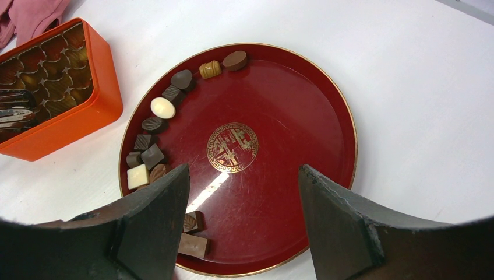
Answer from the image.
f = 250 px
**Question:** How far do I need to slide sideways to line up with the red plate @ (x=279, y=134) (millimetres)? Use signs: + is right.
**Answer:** +45

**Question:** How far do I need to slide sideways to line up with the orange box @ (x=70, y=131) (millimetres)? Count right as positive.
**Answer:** -260

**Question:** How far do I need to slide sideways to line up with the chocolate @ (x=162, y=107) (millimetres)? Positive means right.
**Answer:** -116

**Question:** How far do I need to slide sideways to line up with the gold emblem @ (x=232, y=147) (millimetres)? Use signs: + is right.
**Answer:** -16

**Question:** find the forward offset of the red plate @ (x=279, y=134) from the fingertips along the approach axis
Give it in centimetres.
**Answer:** 12.9

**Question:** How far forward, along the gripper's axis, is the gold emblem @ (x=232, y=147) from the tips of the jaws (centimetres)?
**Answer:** 12.1

